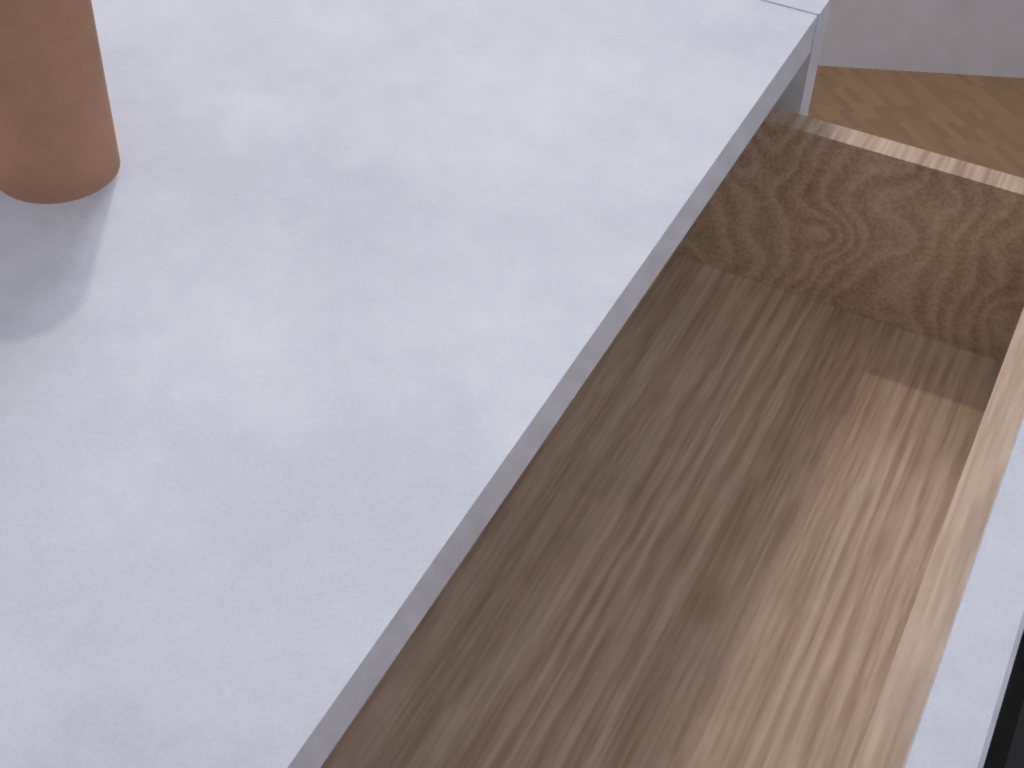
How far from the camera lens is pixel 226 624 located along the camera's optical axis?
9.64 inches

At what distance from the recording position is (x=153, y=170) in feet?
1.114

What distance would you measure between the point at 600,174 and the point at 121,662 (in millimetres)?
168

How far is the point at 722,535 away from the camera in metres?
0.376

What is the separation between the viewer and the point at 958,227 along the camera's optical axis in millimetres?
408

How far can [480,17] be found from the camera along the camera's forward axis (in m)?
0.398

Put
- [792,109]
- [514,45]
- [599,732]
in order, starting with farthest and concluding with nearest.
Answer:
1. [792,109]
2. [514,45]
3. [599,732]

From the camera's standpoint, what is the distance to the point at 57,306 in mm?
303

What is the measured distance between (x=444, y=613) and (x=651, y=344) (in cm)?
11.7

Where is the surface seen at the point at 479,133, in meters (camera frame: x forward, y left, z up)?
(0.356, 0.008, 0.062)

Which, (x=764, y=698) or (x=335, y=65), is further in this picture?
(x=335, y=65)

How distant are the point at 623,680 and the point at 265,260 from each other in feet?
0.424

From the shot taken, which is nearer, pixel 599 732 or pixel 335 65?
pixel 599 732

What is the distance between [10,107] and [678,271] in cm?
21.8

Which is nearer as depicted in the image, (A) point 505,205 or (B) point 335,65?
(A) point 505,205

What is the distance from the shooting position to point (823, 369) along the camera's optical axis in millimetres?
424

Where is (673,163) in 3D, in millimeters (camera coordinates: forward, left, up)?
(350, -39, 54)

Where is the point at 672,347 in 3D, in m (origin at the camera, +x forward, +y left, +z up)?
(0.429, -0.048, 0.011)

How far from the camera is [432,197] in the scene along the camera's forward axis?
336 millimetres

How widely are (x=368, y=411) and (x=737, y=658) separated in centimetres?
12.1

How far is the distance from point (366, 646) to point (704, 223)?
241 millimetres

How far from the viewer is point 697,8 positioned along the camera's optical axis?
15.98 inches

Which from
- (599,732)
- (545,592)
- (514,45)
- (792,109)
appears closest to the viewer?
(599,732)
